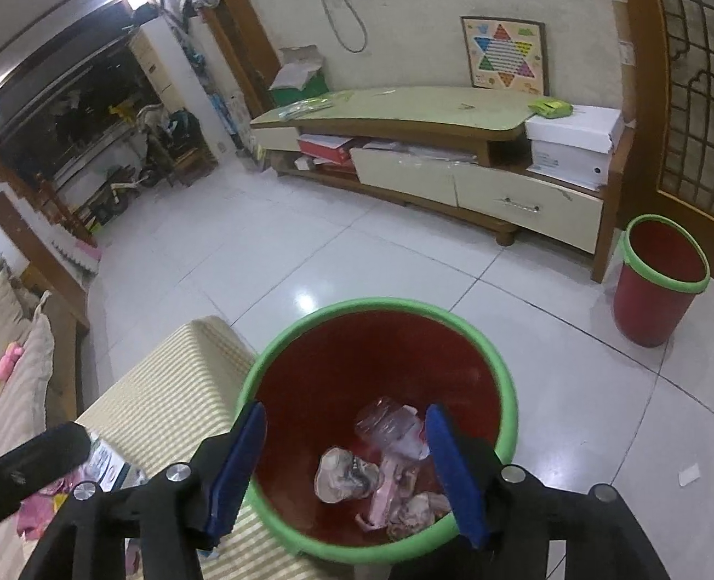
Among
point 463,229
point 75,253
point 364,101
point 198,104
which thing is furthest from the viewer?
point 198,104

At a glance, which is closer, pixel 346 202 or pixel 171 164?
pixel 346 202

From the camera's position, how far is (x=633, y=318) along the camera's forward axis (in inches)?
24.54

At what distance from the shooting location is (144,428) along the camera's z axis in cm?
34.8

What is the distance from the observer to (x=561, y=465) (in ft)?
1.772

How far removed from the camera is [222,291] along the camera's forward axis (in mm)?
1327

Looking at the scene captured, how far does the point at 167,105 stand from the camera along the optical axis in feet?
8.350

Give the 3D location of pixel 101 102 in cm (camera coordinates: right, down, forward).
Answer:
(-308.2, -245.9, 278.6)

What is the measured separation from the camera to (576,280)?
0.843 metres

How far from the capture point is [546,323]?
0.787m

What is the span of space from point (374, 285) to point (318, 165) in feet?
2.846

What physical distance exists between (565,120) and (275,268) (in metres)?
1.143

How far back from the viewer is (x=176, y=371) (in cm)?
40.4

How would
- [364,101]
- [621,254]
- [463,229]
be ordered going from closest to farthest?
[621,254] < [463,229] < [364,101]

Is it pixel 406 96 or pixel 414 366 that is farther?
pixel 406 96

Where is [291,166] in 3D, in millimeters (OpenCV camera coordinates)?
(-363, -704, 1800)

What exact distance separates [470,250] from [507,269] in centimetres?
14.8

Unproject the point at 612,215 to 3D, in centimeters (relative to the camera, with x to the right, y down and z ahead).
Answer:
(64.1, -20.6, 65.5)

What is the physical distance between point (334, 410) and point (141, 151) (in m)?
4.840

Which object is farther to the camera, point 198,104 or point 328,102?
point 198,104

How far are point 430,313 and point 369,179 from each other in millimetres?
1131

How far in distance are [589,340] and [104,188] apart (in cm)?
492.2

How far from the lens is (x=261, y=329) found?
1088 millimetres
